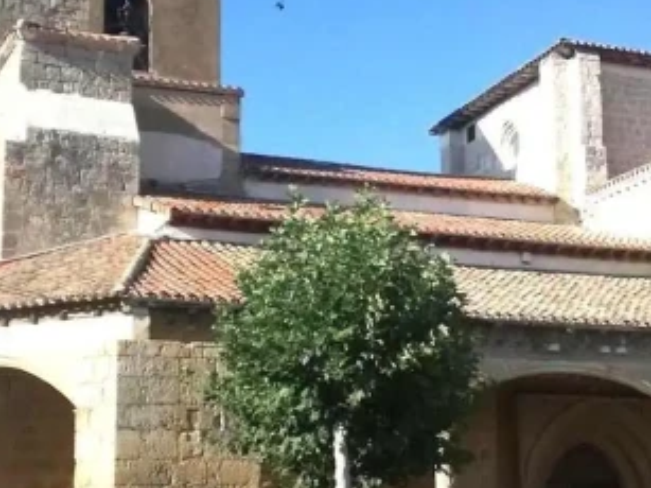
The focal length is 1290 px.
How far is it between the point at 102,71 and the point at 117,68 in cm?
28

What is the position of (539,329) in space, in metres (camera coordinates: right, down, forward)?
(3.06, 1.23, 18.33)

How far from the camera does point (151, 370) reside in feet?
53.9

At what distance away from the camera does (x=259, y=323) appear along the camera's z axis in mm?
13655

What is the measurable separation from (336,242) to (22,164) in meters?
9.34

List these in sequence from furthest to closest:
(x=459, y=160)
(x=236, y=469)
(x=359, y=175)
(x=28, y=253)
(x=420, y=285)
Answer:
1. (x=459, y=160)
2. (x=359, y=175)
3. (x=28, y=253)
4. (x=236, y=469)
5. (x=420, y=285)

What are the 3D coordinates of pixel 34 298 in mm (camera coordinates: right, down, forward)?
(-3732, 701, 16931)

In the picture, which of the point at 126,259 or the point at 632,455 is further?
the point at 632,455

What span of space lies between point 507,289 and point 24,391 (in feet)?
25.7

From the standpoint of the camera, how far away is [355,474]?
1380cm

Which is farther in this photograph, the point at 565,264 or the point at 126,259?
the point at 565,264

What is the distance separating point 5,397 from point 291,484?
8.08m

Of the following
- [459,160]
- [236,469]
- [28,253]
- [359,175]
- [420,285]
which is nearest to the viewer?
[420,285]

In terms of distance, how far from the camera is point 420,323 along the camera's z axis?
533 inches

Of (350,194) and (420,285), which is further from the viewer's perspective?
(350,194)

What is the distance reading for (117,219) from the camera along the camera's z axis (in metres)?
21.8

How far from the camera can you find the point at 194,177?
24.4 meters

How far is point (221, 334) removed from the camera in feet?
48.6

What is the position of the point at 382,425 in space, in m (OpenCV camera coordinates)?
(0.60, 1.91, 13.58)

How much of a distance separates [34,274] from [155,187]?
5352mm

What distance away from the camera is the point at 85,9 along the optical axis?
87.2 feet

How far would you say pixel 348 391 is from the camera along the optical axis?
13382 millimetres

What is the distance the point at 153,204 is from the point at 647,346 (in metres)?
8.12
